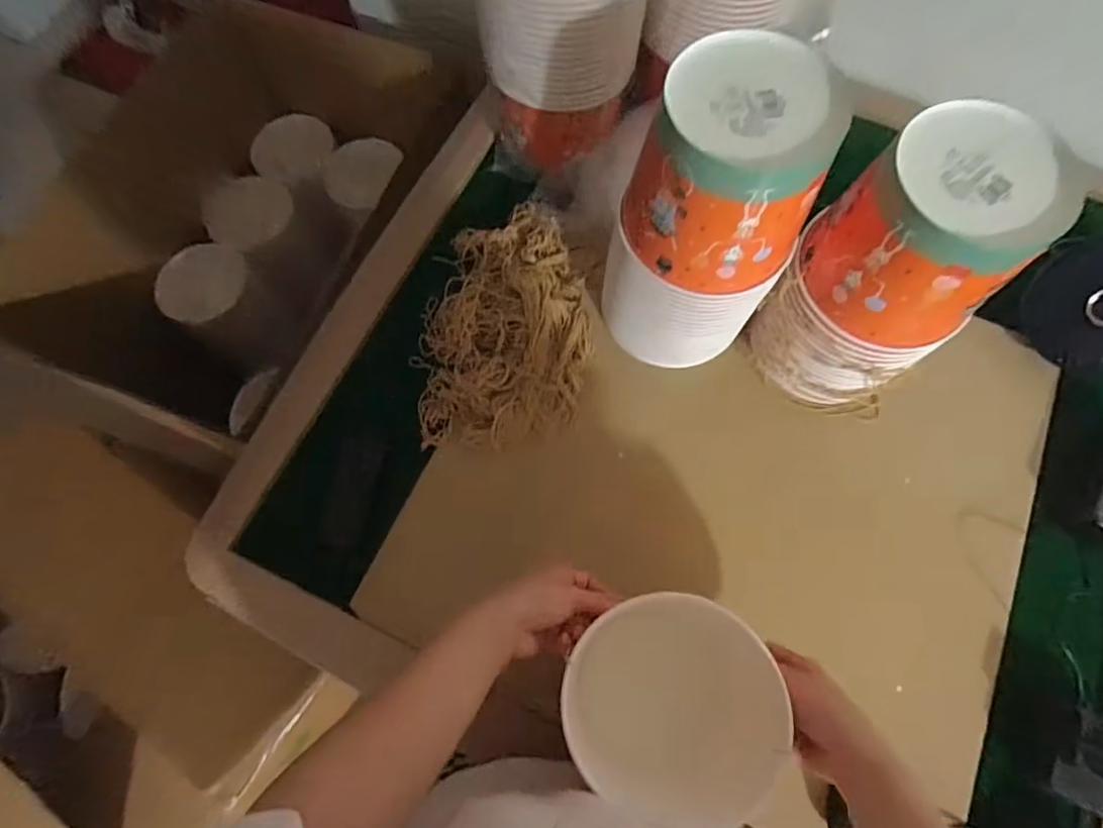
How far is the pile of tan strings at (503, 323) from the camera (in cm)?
63.3
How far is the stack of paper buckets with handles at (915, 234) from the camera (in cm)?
51.9
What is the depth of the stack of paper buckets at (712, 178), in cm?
52.1
